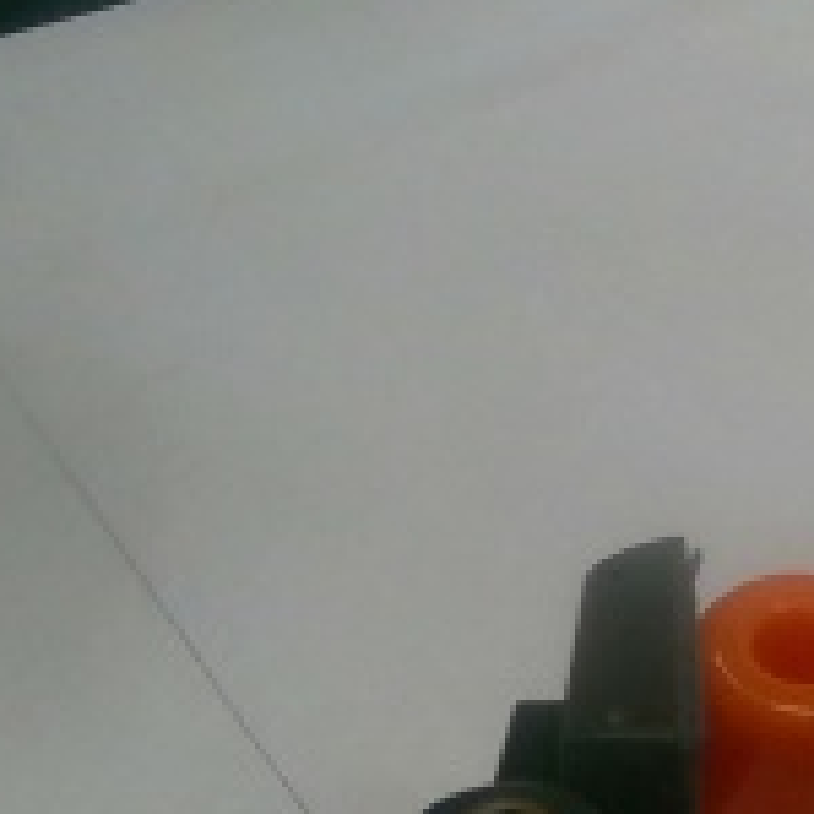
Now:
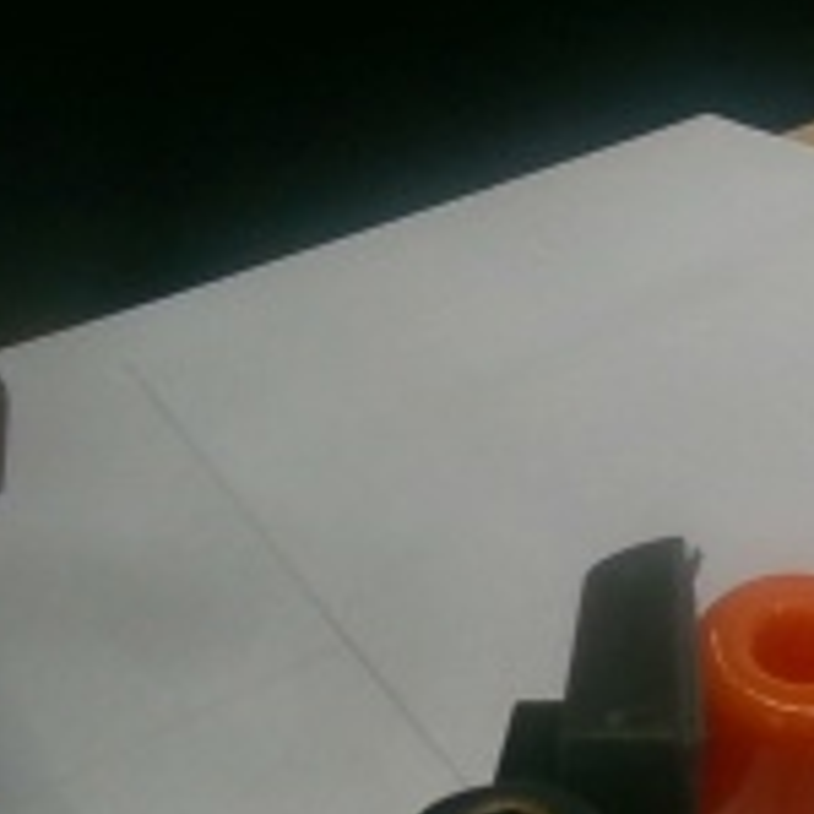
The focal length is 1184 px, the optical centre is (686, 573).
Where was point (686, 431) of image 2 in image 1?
[519, 230]
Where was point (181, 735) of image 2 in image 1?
out of view
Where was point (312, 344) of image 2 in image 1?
[70, 122]
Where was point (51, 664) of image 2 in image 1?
out of view
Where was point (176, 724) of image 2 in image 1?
out of view
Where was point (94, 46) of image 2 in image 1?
out of view
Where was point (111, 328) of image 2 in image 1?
out of view
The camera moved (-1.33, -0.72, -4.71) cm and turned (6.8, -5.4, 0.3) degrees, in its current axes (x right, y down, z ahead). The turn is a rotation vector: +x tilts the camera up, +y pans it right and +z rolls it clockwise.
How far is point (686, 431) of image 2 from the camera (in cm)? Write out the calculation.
Same point in image 1: (519, 230)
Lens distortion: small
With the camera's turn undone = (519, 230) rotated by (-6.8, 5.4, -0.3) degrees = (633, 381)
Shift in x = 633 - 686 = -53 px
Pixels from centre = 633 - 686 = -53 px
Depth = (focal length * move right - pixels from centre * move ahead) / shift = (1184 * (-1.33) - (-53) * (-4.71)) / (-53) = (-1574.72 - 249.63) / (-53) = -1824.35 / (-53) = 34.4 cm
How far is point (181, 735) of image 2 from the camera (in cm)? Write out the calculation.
Same point in image 1: out of view, so can't triangulate
Depth by eye ~ 26.0 cm
